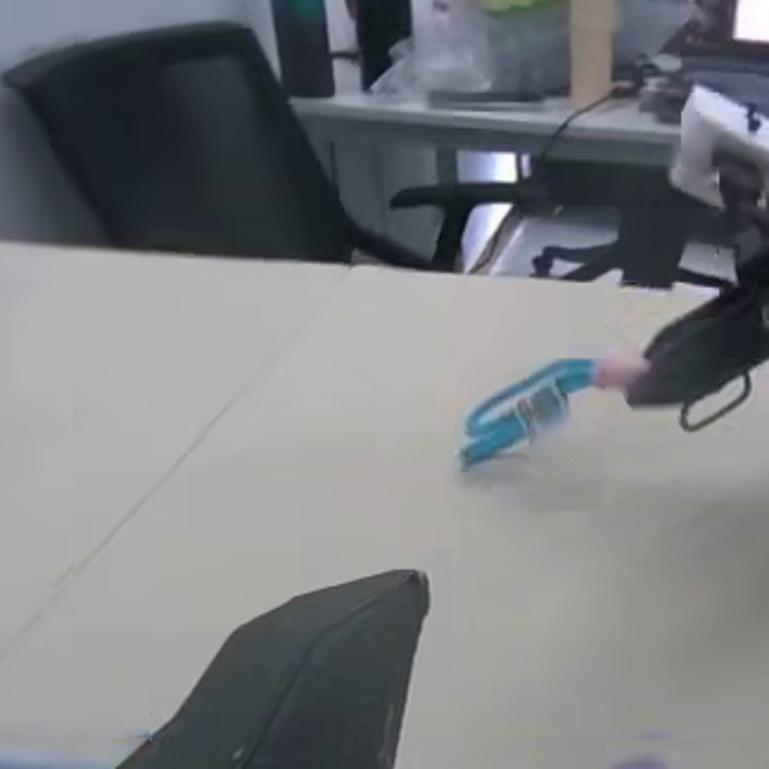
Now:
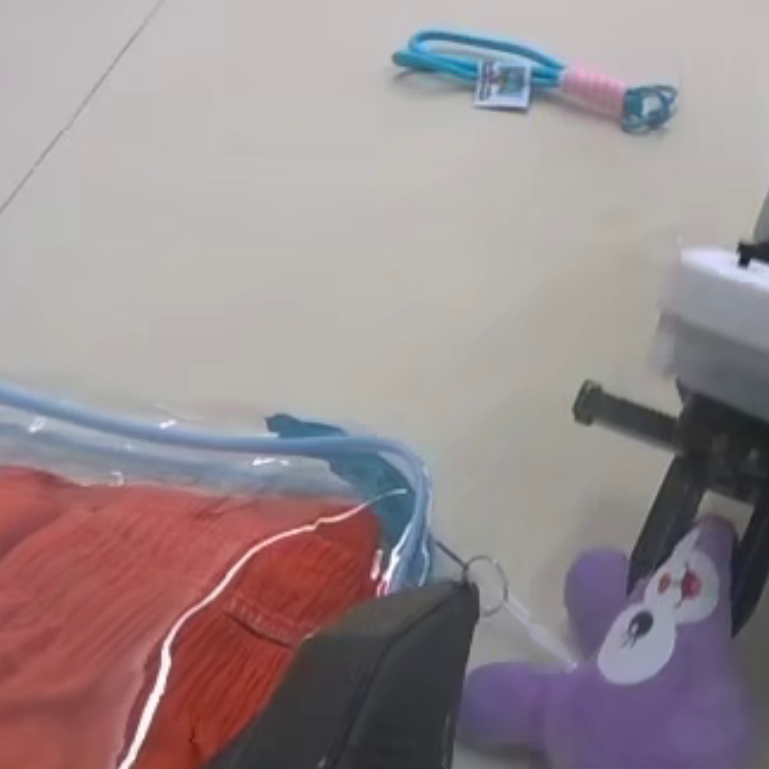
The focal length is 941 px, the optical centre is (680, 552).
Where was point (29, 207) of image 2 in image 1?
[51, 576]
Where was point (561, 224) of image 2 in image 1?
[607, 591]
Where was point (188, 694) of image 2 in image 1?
out of view
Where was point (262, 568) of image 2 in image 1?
out of view
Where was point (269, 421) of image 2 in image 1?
out of view
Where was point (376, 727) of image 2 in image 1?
on the gripper
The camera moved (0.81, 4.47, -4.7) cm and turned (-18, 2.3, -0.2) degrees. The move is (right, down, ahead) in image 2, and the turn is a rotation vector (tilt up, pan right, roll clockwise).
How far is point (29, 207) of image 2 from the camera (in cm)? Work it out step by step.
Same point in image 1: (51, 576)
Lens distortion: too large to triangulate
Depth by eye: about 42.7 cm
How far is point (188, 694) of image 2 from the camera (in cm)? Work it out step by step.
Same point in image 1: out of view, so can't triangulate
Depth by eye: about 25.7 cm
